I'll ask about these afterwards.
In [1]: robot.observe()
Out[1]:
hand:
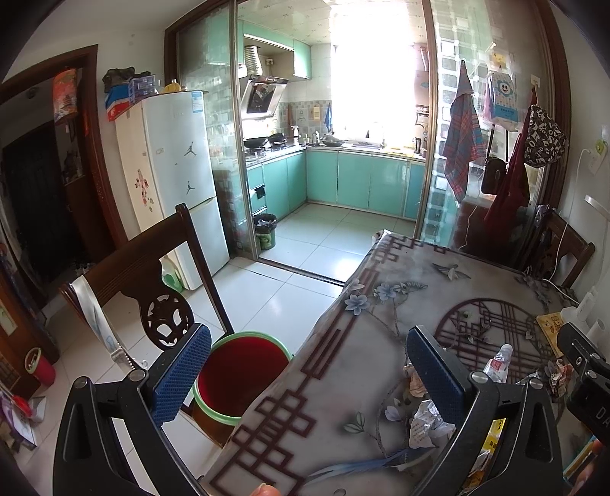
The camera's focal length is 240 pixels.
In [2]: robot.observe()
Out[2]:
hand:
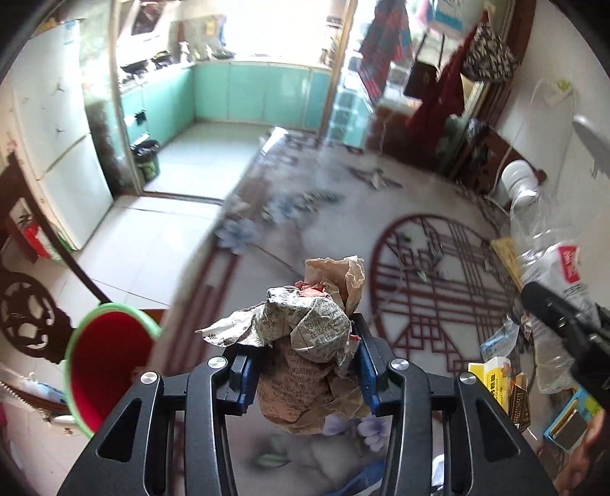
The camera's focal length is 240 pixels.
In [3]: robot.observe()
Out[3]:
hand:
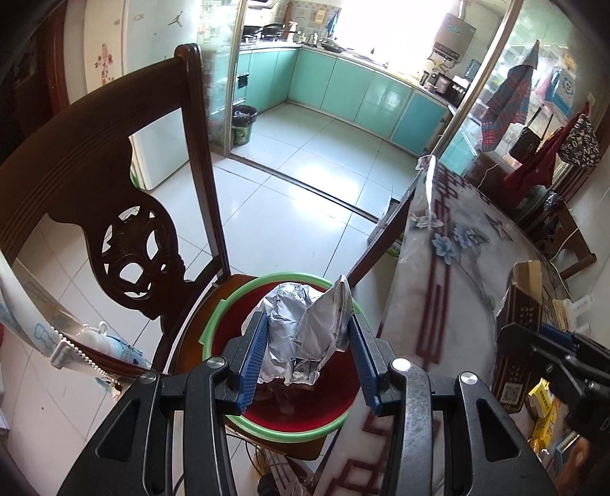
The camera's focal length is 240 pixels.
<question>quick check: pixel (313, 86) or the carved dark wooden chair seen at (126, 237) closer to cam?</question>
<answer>The carved dark wooden chair seen at (126, 237).</answer>
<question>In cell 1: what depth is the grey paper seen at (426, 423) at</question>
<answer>24.3 centimetres.</answer>
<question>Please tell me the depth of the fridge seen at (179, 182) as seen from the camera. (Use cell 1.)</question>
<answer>135.0 centimetres.</answer>
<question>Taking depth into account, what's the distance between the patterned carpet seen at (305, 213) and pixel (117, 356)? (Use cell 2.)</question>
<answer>47.3 centimetres.</answer>
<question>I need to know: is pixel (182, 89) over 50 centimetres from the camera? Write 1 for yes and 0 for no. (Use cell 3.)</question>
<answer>0</answer>
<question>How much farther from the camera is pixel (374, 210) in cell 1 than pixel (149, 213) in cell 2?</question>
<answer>146.2 centimetres.</answer>
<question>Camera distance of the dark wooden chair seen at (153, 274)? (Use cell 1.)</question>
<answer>52.2 centimetres.</answer>
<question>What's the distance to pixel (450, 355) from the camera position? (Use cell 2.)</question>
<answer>26.2 centimetres.</answer>
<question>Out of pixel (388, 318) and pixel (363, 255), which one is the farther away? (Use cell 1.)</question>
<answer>Pixel (363, 255).</answer>
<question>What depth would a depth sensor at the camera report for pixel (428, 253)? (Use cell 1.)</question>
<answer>69.9 centimetres.</answer>
